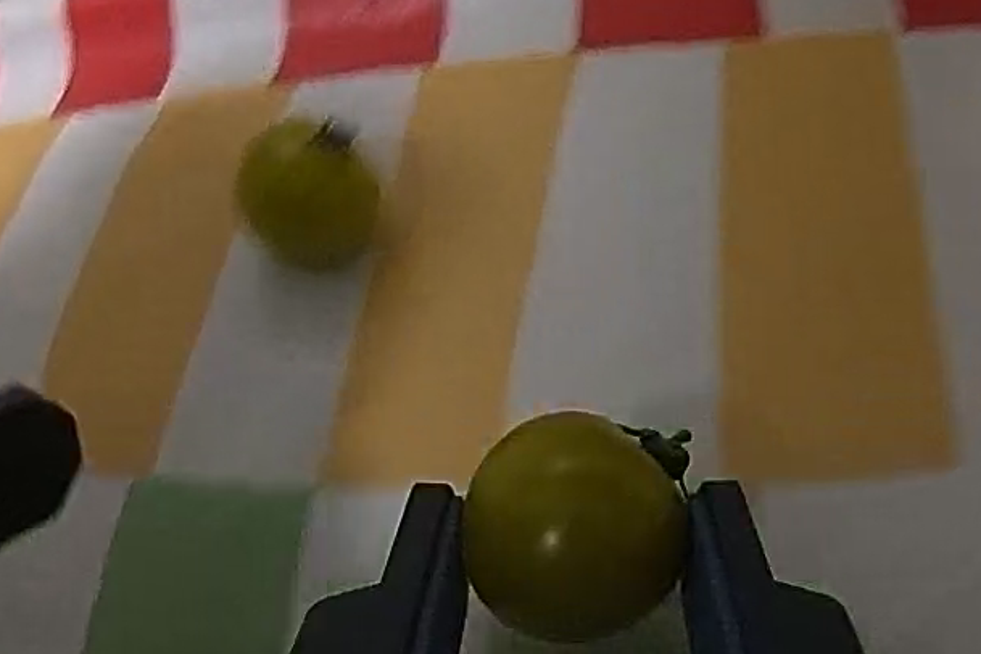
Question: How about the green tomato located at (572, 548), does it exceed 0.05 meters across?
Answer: nope

